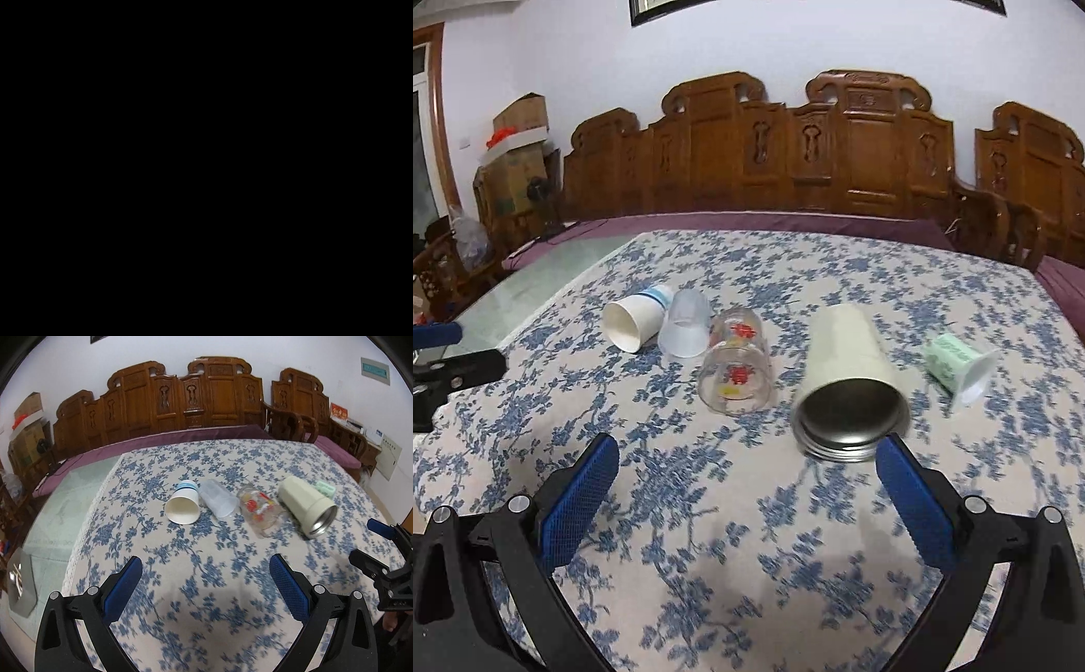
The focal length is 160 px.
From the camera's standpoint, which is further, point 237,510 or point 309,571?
point 237,510

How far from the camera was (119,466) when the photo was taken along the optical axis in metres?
0.53

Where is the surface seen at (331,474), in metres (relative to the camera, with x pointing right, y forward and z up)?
(0.484, 0.462, 0.143)

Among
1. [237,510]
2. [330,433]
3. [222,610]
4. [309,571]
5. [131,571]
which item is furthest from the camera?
[330,433]

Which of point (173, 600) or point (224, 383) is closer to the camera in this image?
point (173, 600)

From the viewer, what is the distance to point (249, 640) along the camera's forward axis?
0.17 meters

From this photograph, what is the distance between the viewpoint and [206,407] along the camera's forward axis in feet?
3.52

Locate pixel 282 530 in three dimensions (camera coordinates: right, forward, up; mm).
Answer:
(160, 305, -41)

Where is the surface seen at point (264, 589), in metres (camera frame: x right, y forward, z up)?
(0.095, 0.225, -0.127)

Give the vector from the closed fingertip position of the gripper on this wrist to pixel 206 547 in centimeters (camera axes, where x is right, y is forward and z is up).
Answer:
(0.1, 15.9, -3.2)

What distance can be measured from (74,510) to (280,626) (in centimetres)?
61.1

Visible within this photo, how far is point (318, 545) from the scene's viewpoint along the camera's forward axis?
0.27 m

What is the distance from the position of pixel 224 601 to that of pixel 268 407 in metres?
1.26

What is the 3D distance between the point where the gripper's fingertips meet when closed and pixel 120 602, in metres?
0.08

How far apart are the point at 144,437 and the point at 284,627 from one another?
52.67 inches

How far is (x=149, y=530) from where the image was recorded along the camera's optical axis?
0.32m

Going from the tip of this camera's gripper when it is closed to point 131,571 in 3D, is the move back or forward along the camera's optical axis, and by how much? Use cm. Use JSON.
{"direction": "back", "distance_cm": 3.6}

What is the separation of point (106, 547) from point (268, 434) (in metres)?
1.18

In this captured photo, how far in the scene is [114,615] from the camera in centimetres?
6.3

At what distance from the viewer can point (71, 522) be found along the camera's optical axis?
1.139 feet

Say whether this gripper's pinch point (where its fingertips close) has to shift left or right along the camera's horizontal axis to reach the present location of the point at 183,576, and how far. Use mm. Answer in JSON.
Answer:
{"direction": "left", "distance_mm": 38}

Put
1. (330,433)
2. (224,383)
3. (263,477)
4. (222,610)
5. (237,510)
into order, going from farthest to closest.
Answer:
(330,433), (224,383), (263,477), (237,510), (222,610)

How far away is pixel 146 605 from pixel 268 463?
0.53 meters

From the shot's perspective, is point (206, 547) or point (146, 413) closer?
point (206, 547)

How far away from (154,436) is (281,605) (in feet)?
4.08

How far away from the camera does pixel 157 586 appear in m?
0.23

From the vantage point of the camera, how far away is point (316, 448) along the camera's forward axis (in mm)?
641
